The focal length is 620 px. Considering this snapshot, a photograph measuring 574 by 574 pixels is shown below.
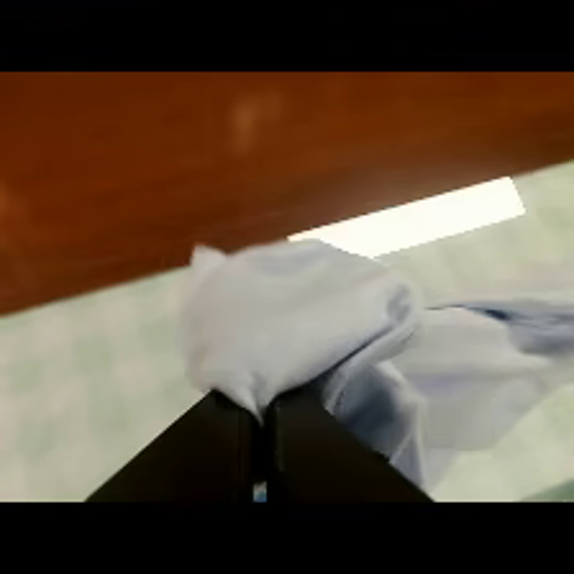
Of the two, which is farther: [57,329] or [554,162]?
[554,162]

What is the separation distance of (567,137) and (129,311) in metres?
0.67

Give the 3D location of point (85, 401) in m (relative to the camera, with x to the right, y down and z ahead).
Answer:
(-0.195, 0.112, 0.659)

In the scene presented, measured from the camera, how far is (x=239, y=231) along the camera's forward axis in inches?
30.99

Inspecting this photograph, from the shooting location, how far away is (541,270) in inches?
29.85

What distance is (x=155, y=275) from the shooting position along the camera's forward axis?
0.74m

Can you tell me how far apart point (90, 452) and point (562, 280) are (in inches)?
22.97

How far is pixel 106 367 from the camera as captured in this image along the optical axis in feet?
2.23

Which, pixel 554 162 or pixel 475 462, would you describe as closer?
pixel 475 462

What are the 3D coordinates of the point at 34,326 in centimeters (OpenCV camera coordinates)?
(-26.6, 3.4, 70.2)

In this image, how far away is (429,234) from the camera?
77.9cm

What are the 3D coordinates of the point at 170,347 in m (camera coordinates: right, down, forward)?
(-0.109, 0.057, 0.692)

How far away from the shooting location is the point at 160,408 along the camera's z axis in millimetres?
657

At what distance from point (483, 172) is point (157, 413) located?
21.46 inches

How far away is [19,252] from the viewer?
2.419 feet

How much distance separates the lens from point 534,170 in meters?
0.85

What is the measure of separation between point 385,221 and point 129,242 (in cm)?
32.3

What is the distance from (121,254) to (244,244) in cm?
15.2

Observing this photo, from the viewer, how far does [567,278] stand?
2.473 ft

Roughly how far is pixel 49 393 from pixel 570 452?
0.56 meters

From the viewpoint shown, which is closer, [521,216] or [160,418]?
[160,418]
